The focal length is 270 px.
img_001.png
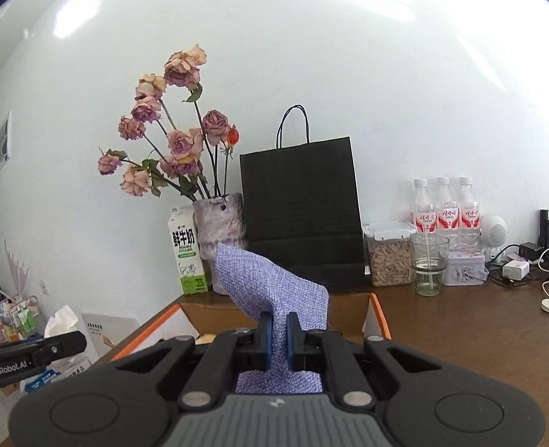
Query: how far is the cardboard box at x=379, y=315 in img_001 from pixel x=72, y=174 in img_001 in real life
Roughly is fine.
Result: 1185 millimeters
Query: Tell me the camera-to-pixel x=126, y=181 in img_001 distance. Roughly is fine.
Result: 547 millimeters
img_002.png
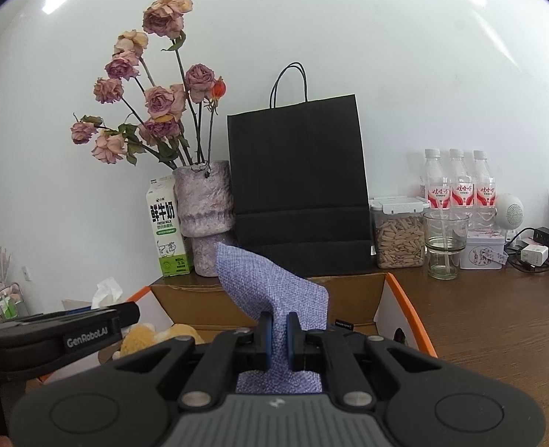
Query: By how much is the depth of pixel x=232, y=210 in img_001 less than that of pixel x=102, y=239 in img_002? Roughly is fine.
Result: 151 millimeters
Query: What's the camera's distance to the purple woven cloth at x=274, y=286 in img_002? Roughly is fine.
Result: 147 millimeters
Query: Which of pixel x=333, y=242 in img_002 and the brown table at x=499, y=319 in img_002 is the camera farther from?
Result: Pixel x=333, y=242 in img_002
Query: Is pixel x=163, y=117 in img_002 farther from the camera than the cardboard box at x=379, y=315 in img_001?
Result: Yes
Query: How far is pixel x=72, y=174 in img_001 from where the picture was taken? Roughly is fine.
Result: 904 millimeters
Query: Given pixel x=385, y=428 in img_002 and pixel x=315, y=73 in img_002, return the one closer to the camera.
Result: Pixel x=385, y=428 in img_002
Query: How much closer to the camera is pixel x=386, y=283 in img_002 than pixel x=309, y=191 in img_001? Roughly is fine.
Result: 281 millimeters
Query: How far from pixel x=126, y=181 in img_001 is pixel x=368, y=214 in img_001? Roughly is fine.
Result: 577 millimeters
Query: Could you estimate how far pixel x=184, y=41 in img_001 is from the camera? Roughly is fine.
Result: 696 millimeters
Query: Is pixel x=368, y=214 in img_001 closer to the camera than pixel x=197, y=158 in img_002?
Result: No
